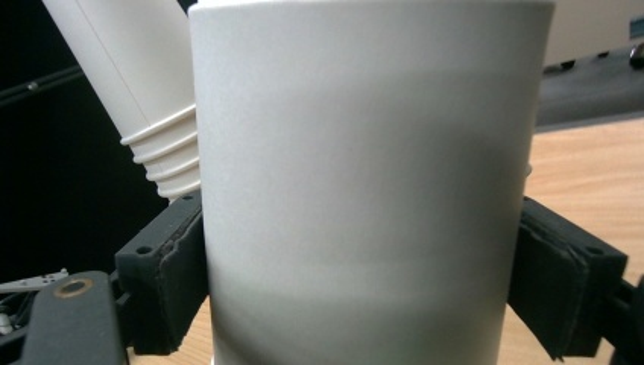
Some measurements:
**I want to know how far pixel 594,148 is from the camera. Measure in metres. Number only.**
0.374

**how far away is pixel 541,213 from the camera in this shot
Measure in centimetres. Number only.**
7.7

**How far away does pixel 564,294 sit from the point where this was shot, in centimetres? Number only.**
6.5

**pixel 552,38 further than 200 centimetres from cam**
No.

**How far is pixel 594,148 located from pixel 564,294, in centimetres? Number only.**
41.1

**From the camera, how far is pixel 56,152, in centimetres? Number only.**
115.3

